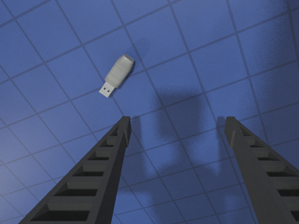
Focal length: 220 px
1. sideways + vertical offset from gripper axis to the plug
Roughly 45 mm left and 26 mm up.
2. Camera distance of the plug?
Somewhere near 169 mm.
